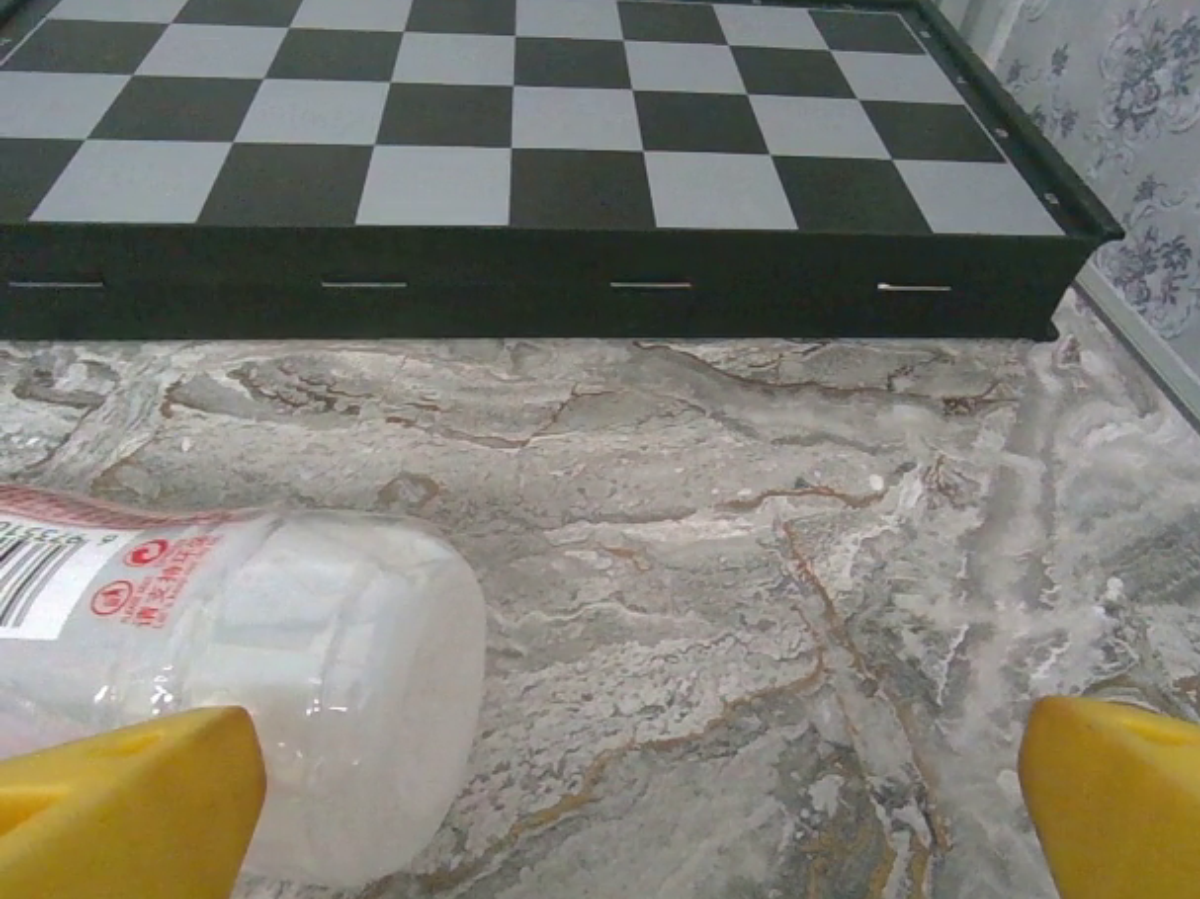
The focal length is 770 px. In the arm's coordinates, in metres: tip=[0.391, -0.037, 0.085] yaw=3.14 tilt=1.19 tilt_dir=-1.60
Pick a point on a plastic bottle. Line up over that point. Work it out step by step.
Plastic bottle: pixel (257, 637)
Where the gripper would land: (620, 884)
Gap right in the image ≈ -0.051 m
Gap up in the image ≈ 0.014 m
Image right, in the arm's axes = (cos(yaw), sin(yaw)) = (cos(3.14), sin(3.14)) = (-1.000, 0.002)
Image up, in the arm's axes = (-sin(yaw), cos(yaw)) = (-0.002, -1.000)
Move = gap right × image right + gap up × image up = -0.051 × (-1.000, 0.002) + 0.014 × (-0.002, -1.000) = (0.051, -0.014) m
Goal = tip + move = (0.391, -0.037) + (0.051, -0.014) = (0.442, -0.051) m
Length of the move = √(0.051² + (-0.014)²) = 0.053 m
Lined up before moving (within 0.02 m)? 0.053 ≥ 0.02, so no
